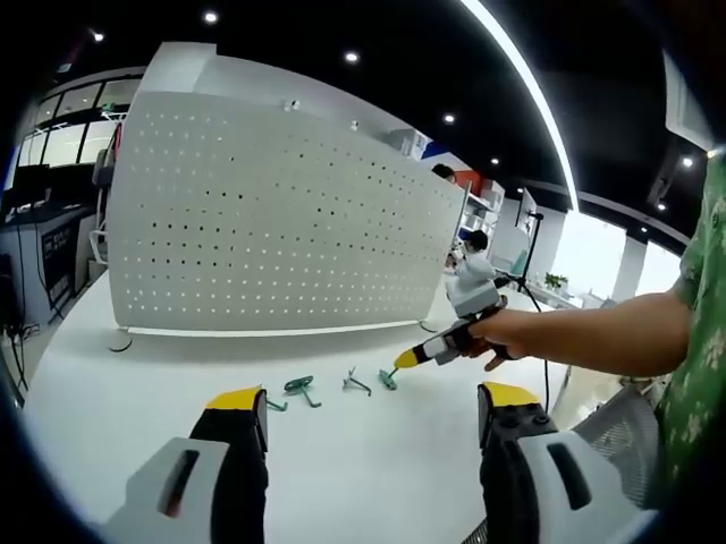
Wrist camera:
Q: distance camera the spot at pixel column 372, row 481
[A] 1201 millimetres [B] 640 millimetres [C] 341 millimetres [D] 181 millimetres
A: D
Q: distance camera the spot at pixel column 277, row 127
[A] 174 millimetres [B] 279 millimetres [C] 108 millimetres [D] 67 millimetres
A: B
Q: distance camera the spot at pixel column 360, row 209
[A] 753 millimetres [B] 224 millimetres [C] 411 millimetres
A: C
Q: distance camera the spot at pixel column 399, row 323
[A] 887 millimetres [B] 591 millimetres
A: B
